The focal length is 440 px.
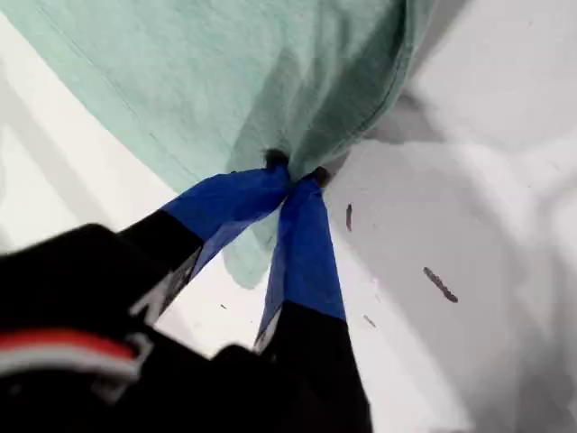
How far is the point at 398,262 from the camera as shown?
218 millimetres

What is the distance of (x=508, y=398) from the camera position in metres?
0.211

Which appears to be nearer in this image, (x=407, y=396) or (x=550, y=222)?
(x=550, y=222)

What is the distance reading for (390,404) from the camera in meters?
0.249

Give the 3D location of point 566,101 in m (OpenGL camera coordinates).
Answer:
(0.103, 0.042, -0.164)

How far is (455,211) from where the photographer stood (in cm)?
19.9

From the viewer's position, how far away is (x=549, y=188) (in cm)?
17.6

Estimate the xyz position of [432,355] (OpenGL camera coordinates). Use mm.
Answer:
(74, -70, -224)

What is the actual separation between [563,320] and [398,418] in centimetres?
10.6

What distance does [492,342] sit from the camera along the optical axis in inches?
8.15

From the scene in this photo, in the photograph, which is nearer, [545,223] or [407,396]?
[545,223]

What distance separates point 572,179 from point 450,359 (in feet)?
0.336

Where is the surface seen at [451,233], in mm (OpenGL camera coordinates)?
(75, -7, -202)

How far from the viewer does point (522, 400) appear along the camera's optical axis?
8.16 inches

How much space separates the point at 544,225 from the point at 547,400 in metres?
0.083

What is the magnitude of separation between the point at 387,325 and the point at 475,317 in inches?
1.75

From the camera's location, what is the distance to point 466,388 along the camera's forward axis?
0.722 ft

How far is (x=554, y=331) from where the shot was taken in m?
0.191

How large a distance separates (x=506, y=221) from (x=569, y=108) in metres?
0.050
